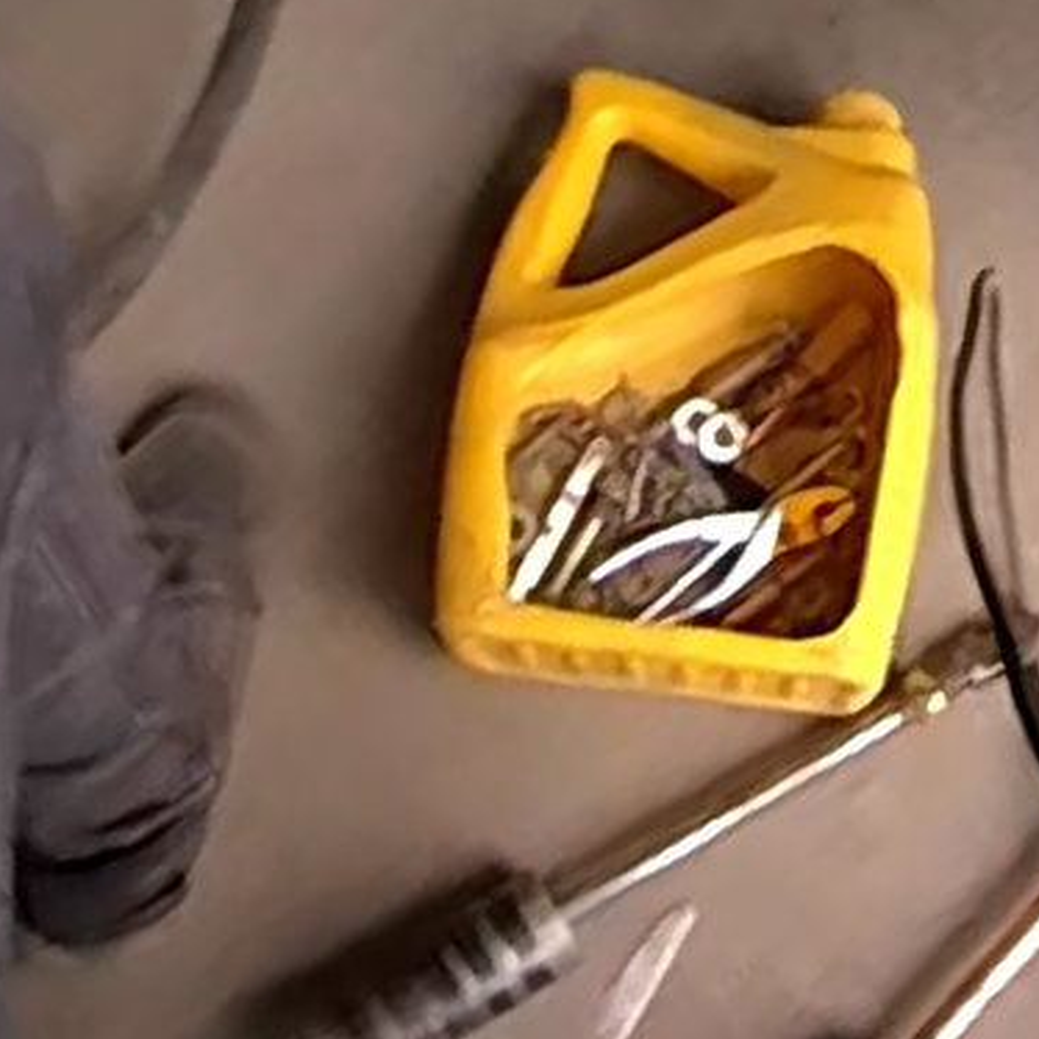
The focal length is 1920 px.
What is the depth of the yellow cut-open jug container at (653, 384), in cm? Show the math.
Edge pixels: (685, 92), (685, 700)
Real span ≈ 28.8 cm
Apparent span = 700 - 92 = 608 px
Distance = focal length * real span / apparent span = 1920 * 28.8 / 608 = 90.9 cm
